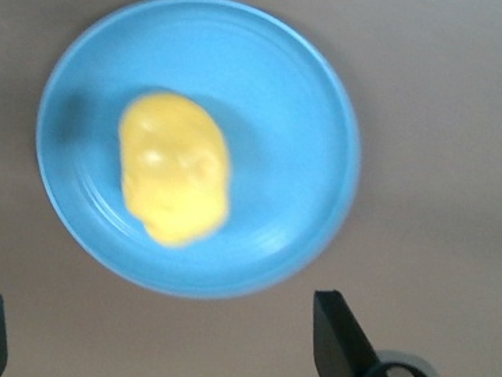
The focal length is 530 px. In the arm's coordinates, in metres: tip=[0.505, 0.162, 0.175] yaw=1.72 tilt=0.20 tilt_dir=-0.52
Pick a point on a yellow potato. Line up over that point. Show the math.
Yellow potato: pixel (174, 148)
Where the gripper would land: (202, 156)
Gap right in the image ~ -0.016 m
Gap up in the image ~ 0.004 m
Image right, in the arm's axes = (cos(yaw), sin(yaw)) = (cos(1.72), sin(1.72)) = (-0.149, 0.989)
Image up, in the arm's axes = (-sin(yaw), cos(yaw)) = (-0.989, -0.149)
Move = gap right * image right + gap up * image up = -0.016 * (-0.149, 0.989) + 0.004 * (-0.989, -0.149) = (-0.002, -0.016) m
New position = tip + move = (0.505, 0.162) + (-0.002, -0.016) = (0.503, 0.146) m
Distance to move = sqrt((-0.002)**2 + (-0.016)**2) = 0.016 m
Already lined up (within 0.02 m)? 0.016 < 0.02, so yes
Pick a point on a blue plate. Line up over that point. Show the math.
Blue plate: pixel (280, 105)
Where the gripper would land: (202, 156)
Gap right in the image ~ 0.043 m
Gap up in the image ~ 0.020 m
Image right, in the arm's axes = (cos(yaw), sin(yaw)) = (cos(1.72), sin(1.72)) = (-0.149, 0.989)
Image up, in the arm's axes = (-sin(yaw), cos(yaw)) = (-0.989, -0.149)
Move = gap right * image right + gap up * image up = 0.043 * (-0.149, 0.989) + 0.020 * (-0.989, -0.149) = (-0.026, 0.040) m
New position = tip + move = (0.505, 0.162) + (-0.026, 0.040) = (0.479, 0.202) m
Distance to move = sqrt((-0.026)**2 + 0.040**2) = 0.048 m
Already lined up (within 0.02 m)? 0.048 >= 0.02, so no
